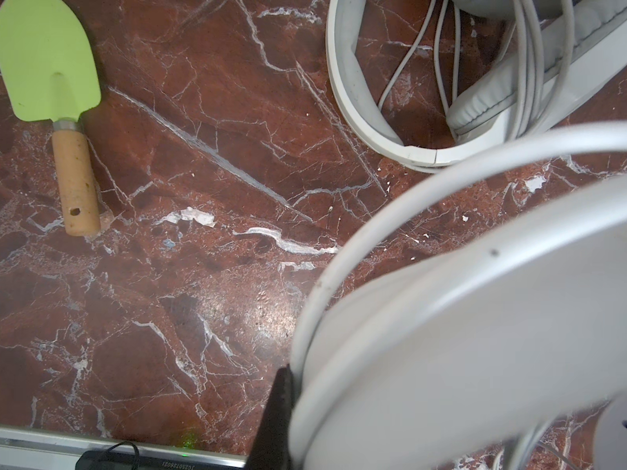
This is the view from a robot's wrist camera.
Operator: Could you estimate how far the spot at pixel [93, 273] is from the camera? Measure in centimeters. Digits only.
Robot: 24.2
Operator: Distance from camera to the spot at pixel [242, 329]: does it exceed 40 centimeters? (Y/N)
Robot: N
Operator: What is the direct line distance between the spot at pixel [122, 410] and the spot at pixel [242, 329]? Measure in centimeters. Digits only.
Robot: 15.0
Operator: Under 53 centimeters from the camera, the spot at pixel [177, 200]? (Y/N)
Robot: Y
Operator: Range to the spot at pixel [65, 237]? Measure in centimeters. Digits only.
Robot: 23.4
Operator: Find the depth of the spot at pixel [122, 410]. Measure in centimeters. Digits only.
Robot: 26.6
